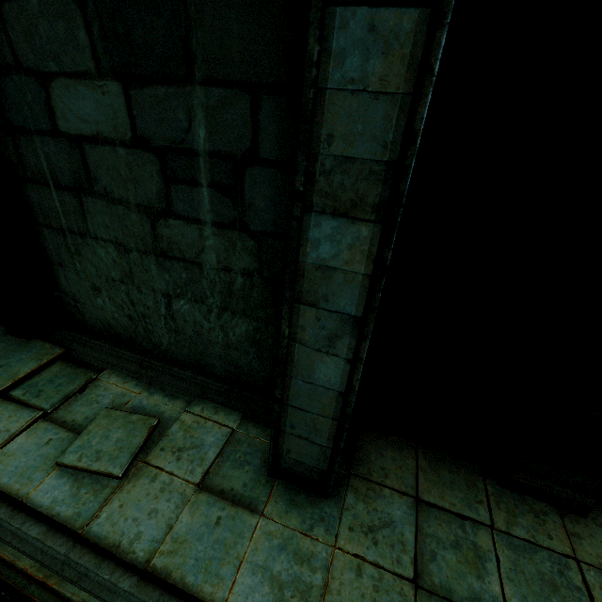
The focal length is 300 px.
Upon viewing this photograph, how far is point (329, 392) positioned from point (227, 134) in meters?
2.63

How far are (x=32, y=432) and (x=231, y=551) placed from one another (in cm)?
296

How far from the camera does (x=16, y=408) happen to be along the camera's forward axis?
13.2 feet

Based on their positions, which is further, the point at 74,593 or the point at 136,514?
the point at 136,514

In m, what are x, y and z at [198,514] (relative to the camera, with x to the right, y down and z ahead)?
(-1.08, 2.26, 3.17)

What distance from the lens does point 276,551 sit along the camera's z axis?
296 centimetres

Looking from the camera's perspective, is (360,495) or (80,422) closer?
(360,495)

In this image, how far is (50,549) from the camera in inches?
109

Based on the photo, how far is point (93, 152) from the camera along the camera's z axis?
11.3ft

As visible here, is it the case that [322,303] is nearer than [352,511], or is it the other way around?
[322,303]

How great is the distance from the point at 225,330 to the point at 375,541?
2.92m

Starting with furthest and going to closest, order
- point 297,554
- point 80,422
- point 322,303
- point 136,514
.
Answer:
1. point 80,422
2. point 136,514
3. point 297,554
4. point 322,303

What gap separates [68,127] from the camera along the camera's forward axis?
3.41m

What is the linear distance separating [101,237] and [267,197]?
8.47 ft

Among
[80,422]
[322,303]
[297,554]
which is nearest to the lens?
[322,303]

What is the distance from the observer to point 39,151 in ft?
12.2

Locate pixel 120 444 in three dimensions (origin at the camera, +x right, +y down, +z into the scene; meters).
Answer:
(-2.19, 1.75, 3.67)

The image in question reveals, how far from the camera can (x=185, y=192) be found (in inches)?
130

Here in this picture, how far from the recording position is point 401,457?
3.91 meters

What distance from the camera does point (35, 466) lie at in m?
3.46

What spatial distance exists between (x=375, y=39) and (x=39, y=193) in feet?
15.0

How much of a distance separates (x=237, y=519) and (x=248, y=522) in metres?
0.12

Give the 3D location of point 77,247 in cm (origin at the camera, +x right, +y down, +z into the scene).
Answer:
(-320, -76, 431)
